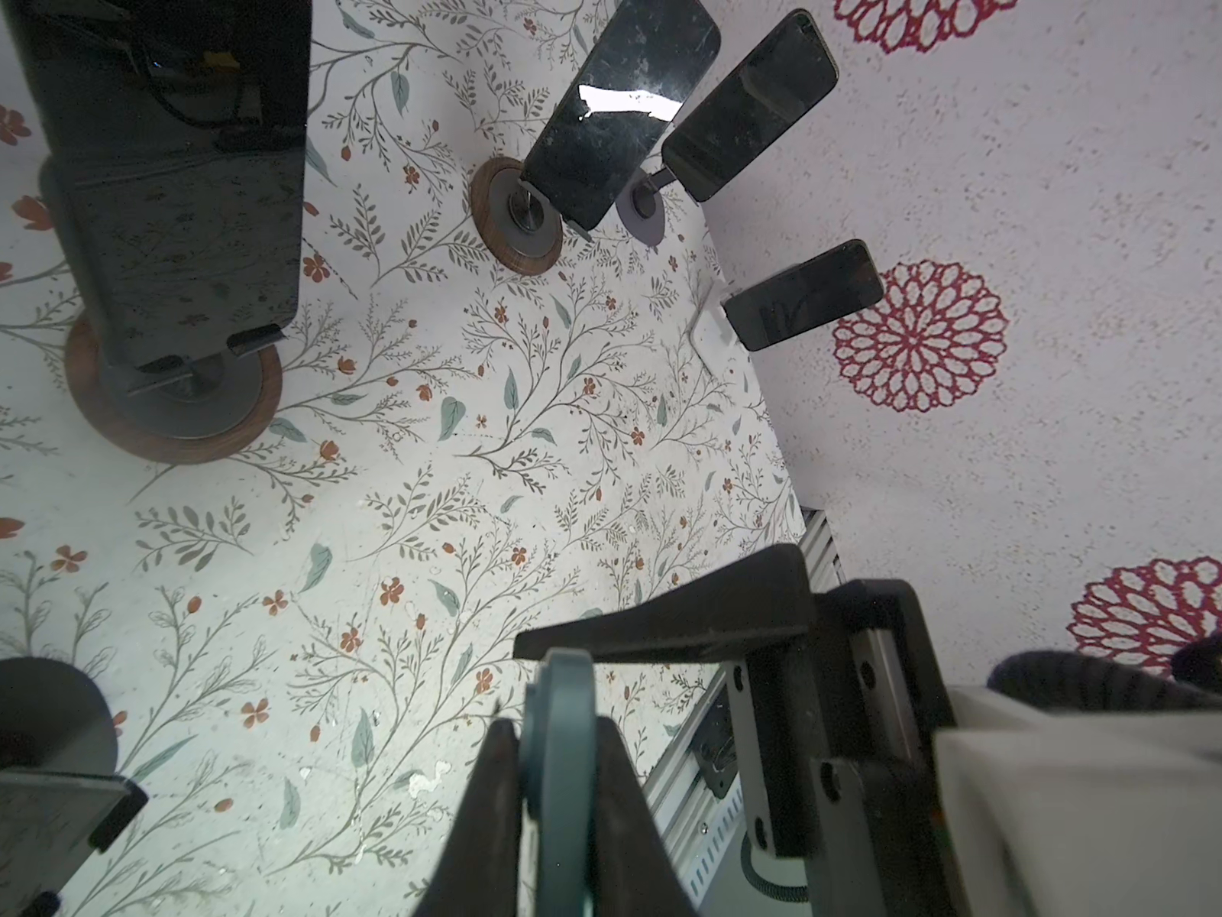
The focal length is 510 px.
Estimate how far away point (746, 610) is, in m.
0.128
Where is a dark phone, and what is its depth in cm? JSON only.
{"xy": [654, 52], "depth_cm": 33.8}
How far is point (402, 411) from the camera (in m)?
0.357
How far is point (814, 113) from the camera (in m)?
0.580
